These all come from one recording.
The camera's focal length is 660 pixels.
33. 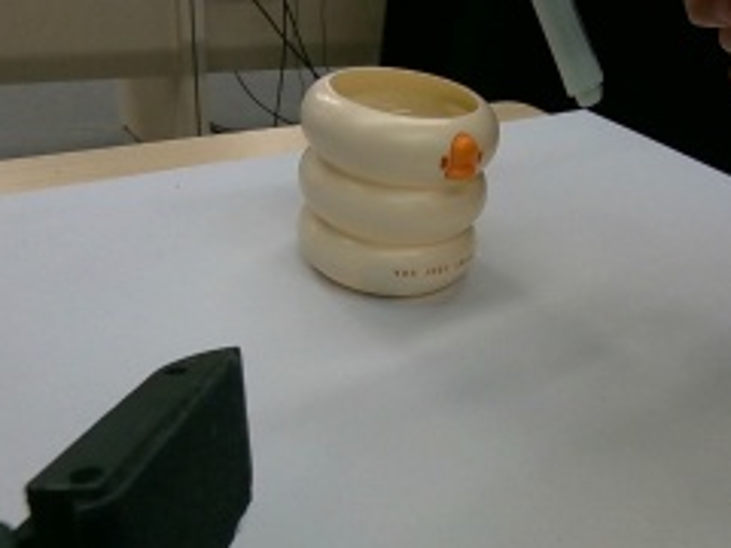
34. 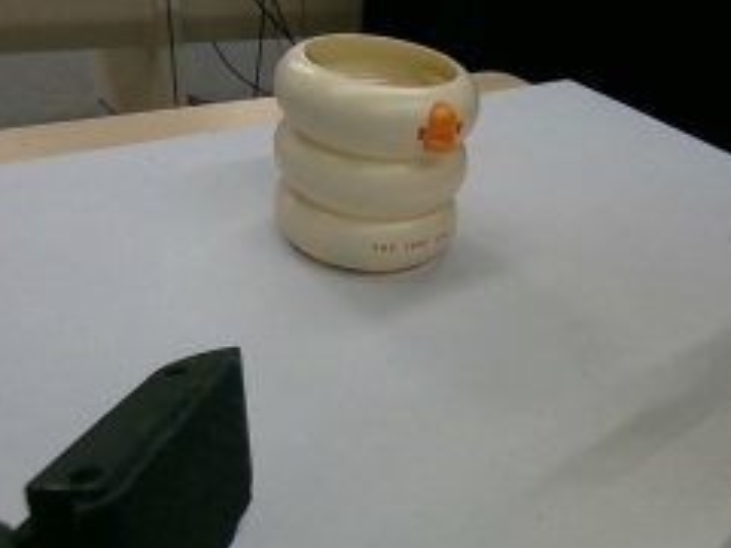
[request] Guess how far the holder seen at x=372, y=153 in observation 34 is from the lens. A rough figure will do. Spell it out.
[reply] Thirty-one centimetres
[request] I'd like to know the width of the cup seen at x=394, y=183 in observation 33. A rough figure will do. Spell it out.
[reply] Ten centimetres
